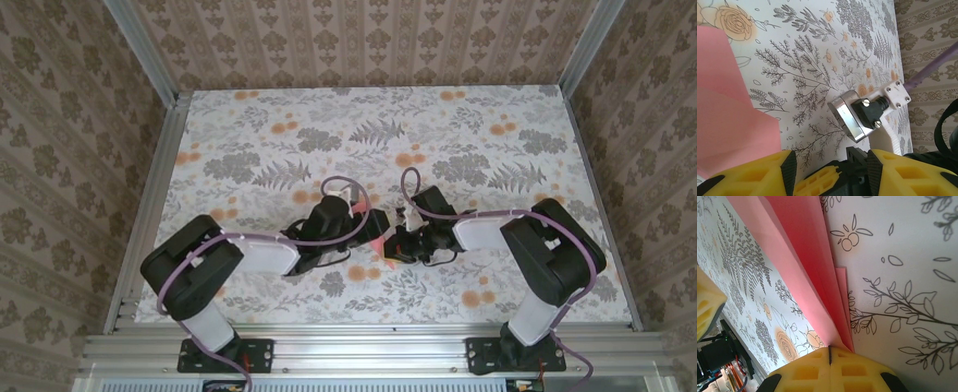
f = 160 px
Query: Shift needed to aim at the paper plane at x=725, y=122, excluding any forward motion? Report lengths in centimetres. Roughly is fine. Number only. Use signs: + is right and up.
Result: -7, 1
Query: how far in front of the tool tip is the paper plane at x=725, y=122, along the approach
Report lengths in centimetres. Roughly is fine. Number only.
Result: 2
